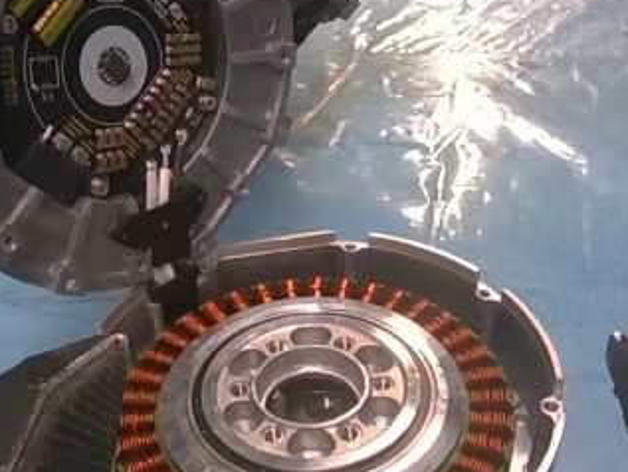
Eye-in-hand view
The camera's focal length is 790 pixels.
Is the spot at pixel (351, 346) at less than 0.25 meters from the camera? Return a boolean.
True
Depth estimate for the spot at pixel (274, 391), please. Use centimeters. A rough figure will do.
Roughly 16 centimeters from the viewpoint.
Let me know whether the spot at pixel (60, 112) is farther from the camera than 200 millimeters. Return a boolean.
False
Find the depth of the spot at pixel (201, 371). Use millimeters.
158 millimeters, roughly.
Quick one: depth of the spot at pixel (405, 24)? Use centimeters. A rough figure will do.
I'd say 39 centimeters.
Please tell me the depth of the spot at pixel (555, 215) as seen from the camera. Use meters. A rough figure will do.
0.25 meters.
